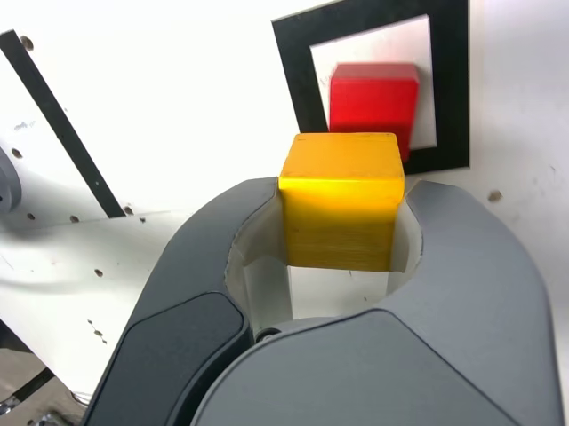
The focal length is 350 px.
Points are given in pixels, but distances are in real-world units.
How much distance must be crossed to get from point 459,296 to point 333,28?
6.55 inches

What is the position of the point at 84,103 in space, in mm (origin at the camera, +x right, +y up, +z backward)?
(-141, 79, -246)

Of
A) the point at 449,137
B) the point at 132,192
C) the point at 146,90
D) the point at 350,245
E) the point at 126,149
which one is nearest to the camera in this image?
the point at 350,245

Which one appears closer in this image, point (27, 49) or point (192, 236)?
point (192, 236)

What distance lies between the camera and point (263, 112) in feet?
0.72

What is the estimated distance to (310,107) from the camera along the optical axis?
0.21 metres

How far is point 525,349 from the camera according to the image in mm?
54

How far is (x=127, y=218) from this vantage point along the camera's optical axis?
0.986 ft

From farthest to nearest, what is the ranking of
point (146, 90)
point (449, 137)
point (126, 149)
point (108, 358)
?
point (108, 358), point (126, 149), point (146, 90), point (449, 137)

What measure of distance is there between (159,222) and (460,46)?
0.808 feet

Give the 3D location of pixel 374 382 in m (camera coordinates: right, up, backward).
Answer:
(0.014, -0.026, -0.052)

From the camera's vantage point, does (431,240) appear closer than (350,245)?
Yes

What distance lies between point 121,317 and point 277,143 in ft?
0.96

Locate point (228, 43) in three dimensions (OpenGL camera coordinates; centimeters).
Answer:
(-3.1, 9.9, -20.1)

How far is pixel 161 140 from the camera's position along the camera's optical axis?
249mm

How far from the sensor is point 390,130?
16.7 cm

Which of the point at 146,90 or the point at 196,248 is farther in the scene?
the point at 146,90

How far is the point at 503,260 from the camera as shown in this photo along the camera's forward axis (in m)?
0.07

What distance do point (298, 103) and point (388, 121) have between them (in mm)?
66

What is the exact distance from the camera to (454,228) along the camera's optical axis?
8.1 cm

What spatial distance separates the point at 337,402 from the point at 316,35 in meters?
0.19

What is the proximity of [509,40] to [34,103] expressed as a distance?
31.0 cm

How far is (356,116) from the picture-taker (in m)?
0.17
